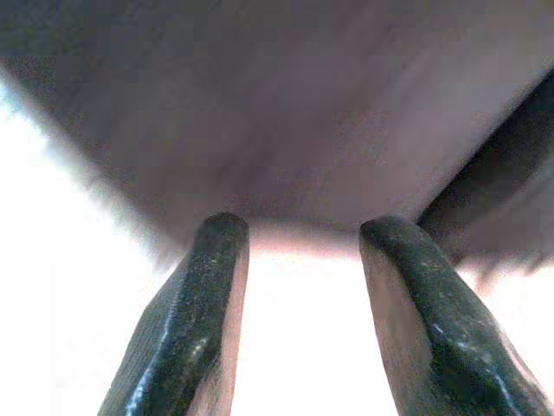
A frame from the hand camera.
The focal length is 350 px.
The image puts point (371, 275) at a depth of 88 millimetres.
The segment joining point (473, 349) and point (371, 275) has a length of 35 millimetres.
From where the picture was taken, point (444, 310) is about 60 millimetres away.
